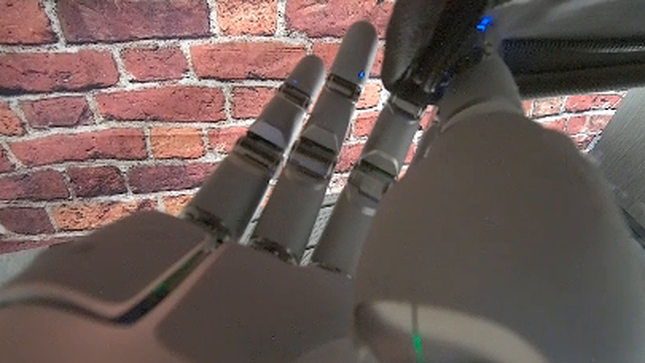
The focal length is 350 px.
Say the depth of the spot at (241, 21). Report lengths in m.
approx. 0.556 metres

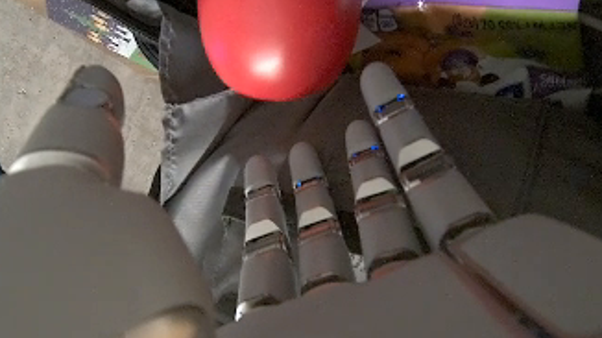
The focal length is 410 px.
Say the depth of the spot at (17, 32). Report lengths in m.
approx. 0.706 metres

